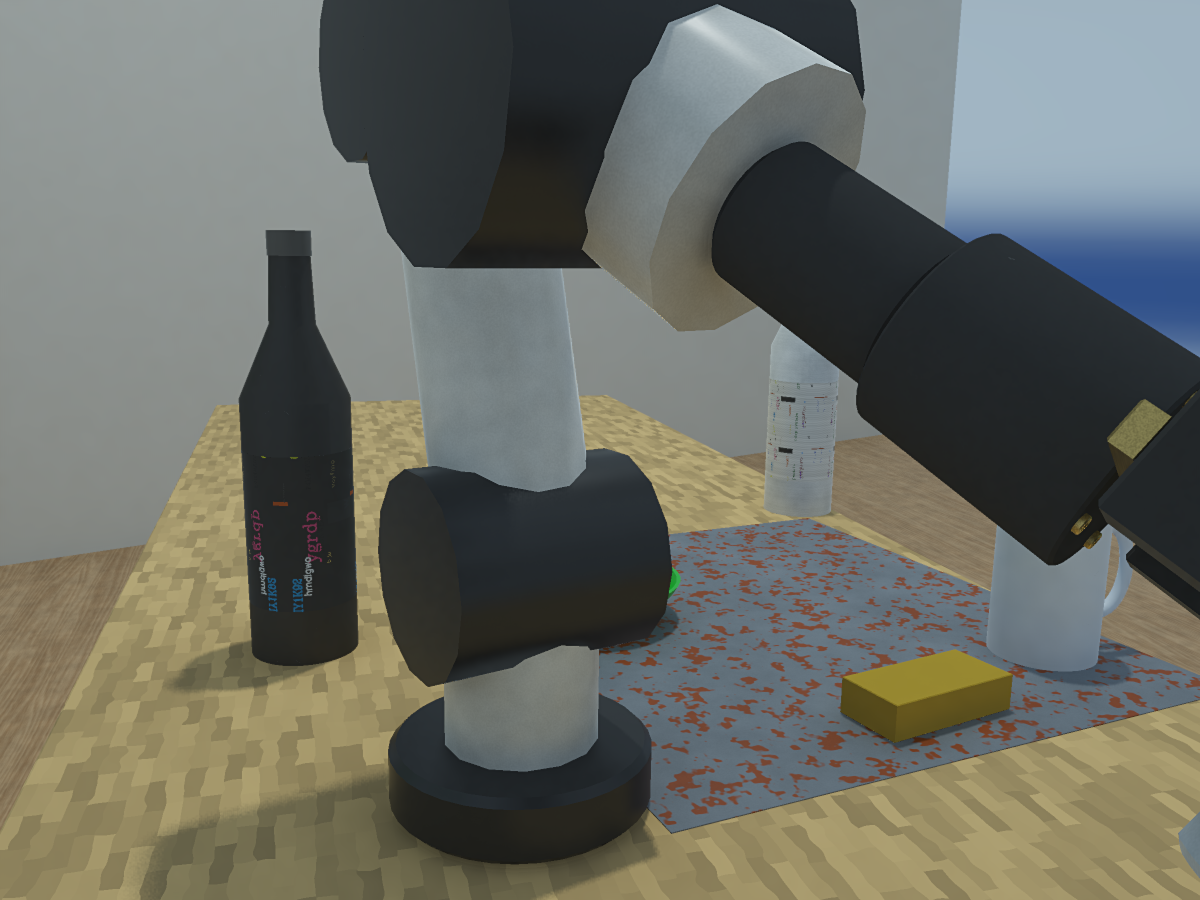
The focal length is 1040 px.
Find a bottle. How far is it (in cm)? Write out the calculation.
Position in the image: (800, 429)
Endpoints: (768, 419), (835, 422)
Span in pixels = √((835 − 768)² + (422 − 419)²) = 67 px
Physical span ≈ 7.3 cm
Depth = focal length × physical span ÷ span in pixels = 1040 × 7.3 ÷ 67 = 113.3 cm
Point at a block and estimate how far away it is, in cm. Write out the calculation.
Position in the image: (925, 694)
Endpoints: (846, 715), (1012, 674)
Span in pixels = √((1012 − 846)² + (715 − 674)²) = 171 px
Physical span ≈ 11.3 cm
Depth = focal length × physical span ÷ span in pixels = 1040 × 11.3 ÷ 171 = 68.7 cm
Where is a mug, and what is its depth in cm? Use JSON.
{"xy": [1053, 603], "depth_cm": 73.5}
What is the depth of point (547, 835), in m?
0.498
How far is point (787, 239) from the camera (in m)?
0.261
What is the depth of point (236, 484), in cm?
127.3
